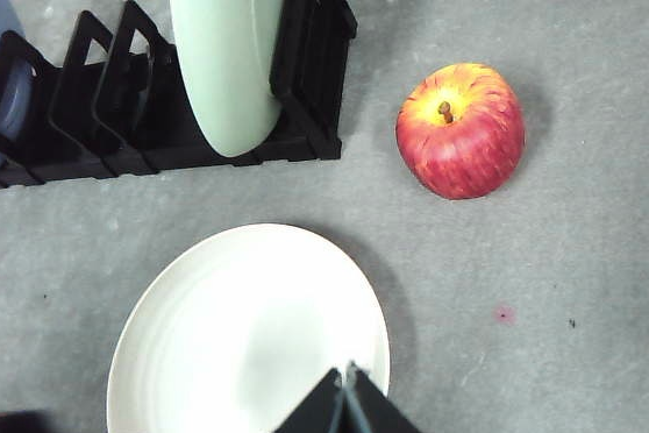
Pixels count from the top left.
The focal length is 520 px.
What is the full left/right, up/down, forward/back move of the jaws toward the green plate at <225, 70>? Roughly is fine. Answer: 6 cm left, 7 cm up, 18 cm forward
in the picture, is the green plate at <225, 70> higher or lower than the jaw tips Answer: higher
